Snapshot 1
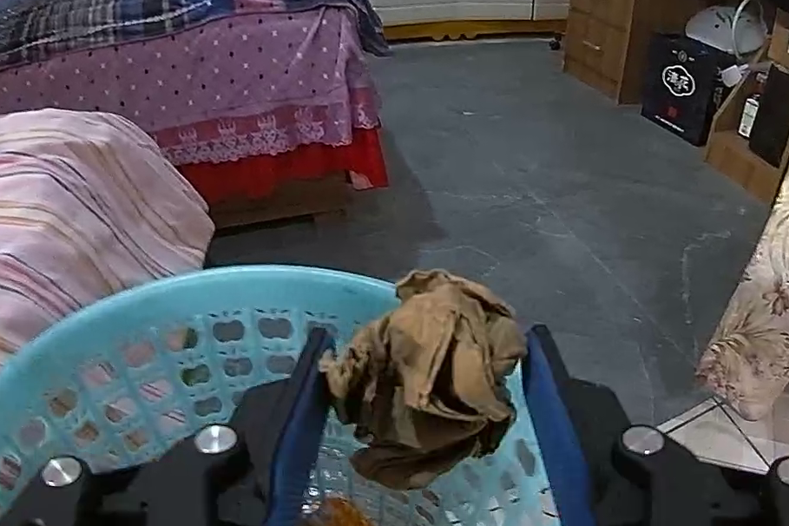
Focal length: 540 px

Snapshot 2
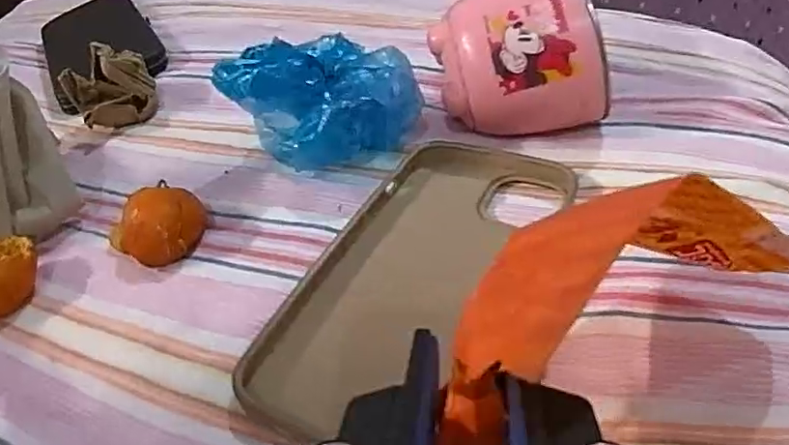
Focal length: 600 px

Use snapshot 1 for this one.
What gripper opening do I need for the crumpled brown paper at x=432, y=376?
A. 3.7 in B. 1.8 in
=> B
